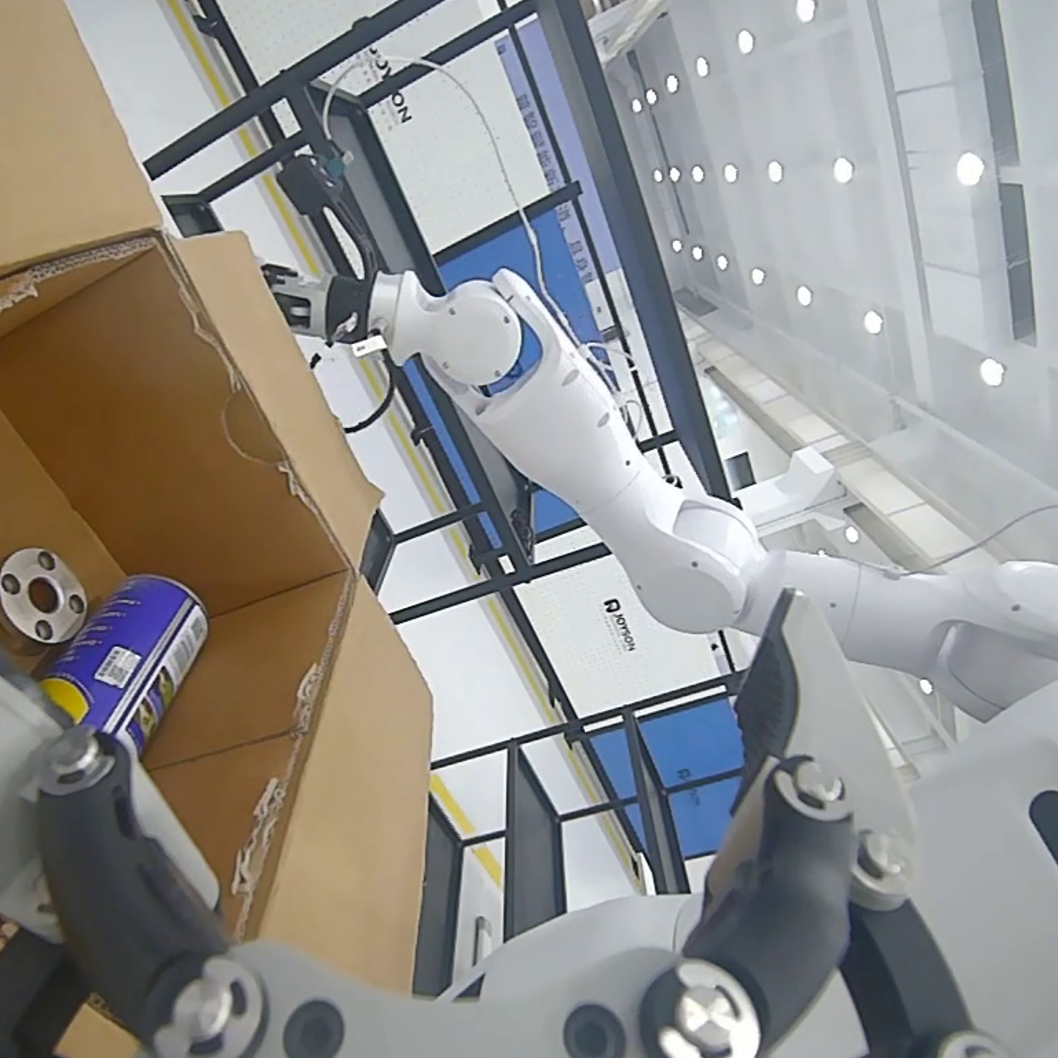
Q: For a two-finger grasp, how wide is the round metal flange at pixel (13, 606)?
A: Best guess: 5.3 centimetres.
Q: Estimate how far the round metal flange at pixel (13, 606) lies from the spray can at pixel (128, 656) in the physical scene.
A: Best guess: 6.3 centimetres.
